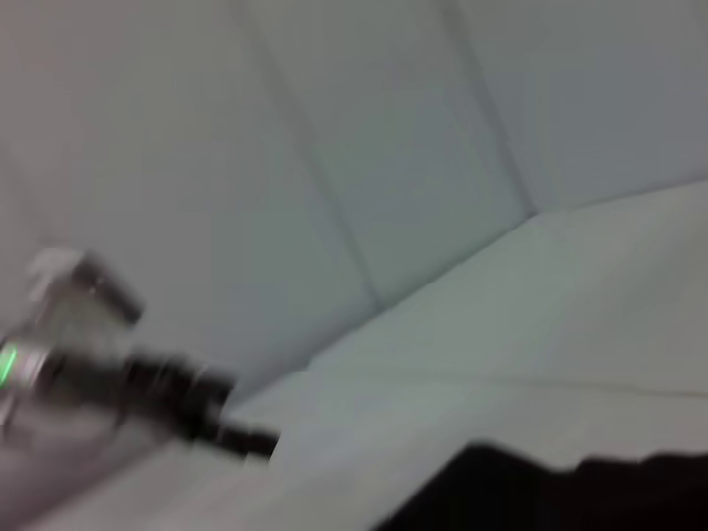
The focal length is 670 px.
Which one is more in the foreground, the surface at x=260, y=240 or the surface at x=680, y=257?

the surface at x=680, y=257

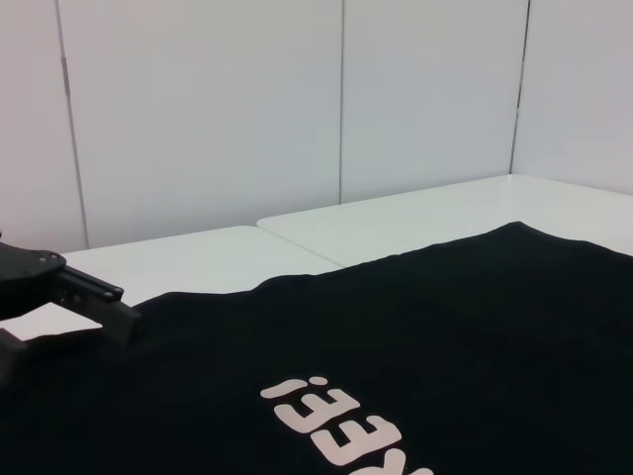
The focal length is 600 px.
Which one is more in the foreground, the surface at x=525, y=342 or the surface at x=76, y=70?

the surface at x=525, y=342

